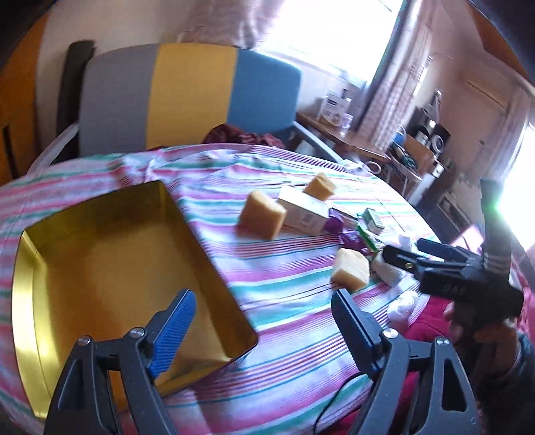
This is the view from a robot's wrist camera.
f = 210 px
Looking at the yellow sponge at (x=262, y=215), how wide is it (centimetres)?
About 6.8 cm, judging by the image.
In terms of distance to the camera, which is greater: the striped cloth at (x=283, y=384) or the yellow sponge at (x=262, y=215)?
My answer is the yellow sponge.
